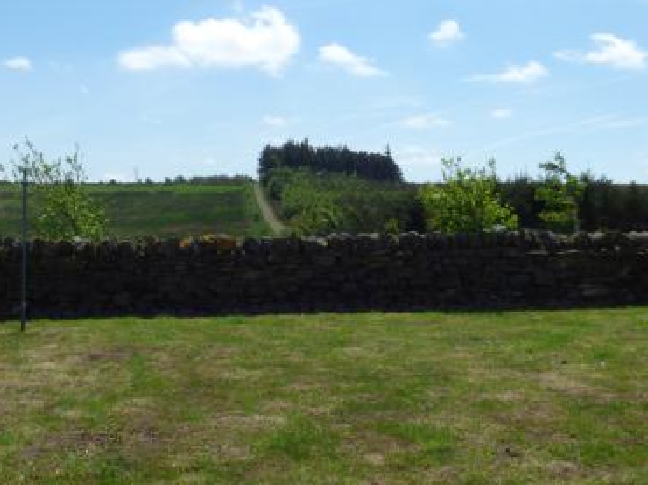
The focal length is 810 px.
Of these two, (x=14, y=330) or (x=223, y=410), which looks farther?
(x=14, y=330)

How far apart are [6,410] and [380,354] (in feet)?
15.4

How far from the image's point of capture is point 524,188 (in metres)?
38.0

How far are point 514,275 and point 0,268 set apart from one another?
1011cm

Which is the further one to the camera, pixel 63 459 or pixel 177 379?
pixel 177 379

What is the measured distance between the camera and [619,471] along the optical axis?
6068 millimetres

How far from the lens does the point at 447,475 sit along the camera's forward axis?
6077 mm

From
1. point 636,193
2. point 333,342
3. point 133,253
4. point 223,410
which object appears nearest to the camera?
point 223,410

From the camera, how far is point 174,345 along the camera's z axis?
1171 cm

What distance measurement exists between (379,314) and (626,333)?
457 cm

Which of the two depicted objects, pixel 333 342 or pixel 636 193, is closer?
pixel 333 342

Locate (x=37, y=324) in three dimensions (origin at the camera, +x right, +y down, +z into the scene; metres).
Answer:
(-5.01, 1.43, 14.39)

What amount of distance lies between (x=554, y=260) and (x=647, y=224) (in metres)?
23.0

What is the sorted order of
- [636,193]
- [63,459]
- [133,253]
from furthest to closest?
[636,193] → [133,253] → [63,459]

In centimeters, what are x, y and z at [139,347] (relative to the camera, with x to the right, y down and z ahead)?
(-260, 147, 1159)

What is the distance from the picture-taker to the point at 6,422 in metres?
7.66

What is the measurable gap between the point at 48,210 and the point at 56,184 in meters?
1.11

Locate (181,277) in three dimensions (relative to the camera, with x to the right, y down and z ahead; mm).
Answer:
(-2809, 675, 16090)

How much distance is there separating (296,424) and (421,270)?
29.5 ft

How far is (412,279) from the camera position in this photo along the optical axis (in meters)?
16.2

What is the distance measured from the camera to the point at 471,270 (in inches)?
635

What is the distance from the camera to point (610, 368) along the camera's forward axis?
9.60 m

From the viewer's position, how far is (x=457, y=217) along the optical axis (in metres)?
21.2
